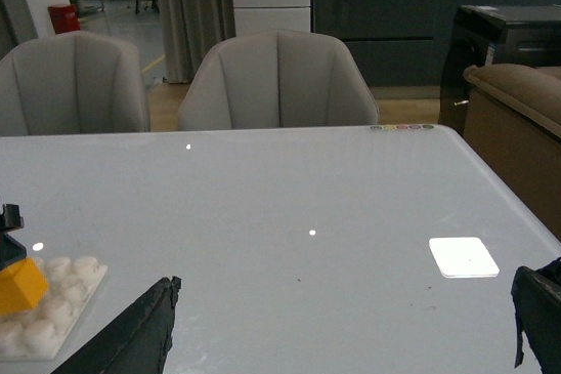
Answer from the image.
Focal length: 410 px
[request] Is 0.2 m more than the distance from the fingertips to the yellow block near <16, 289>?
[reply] No.
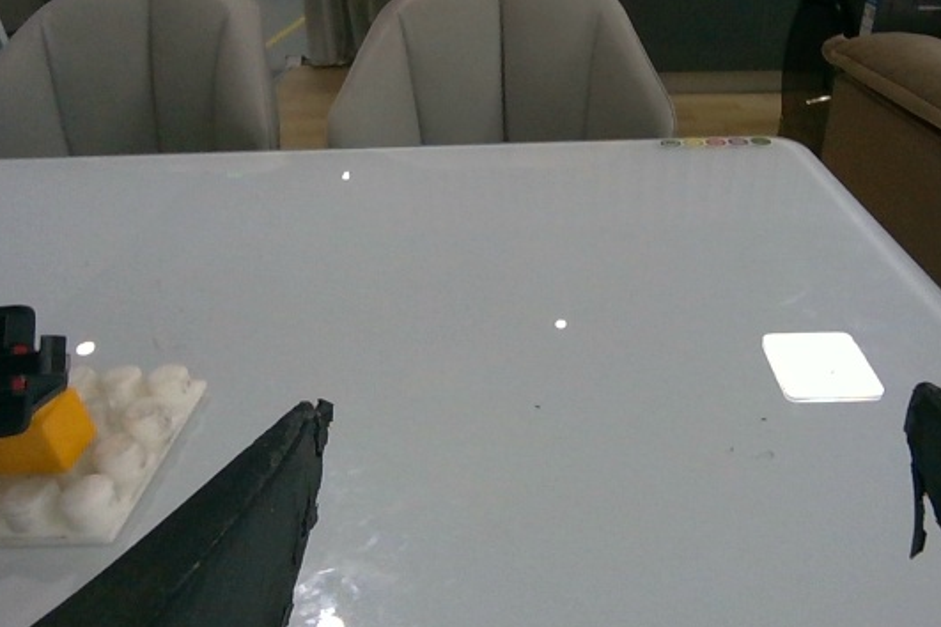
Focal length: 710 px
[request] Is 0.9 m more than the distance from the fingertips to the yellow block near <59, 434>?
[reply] Yes.
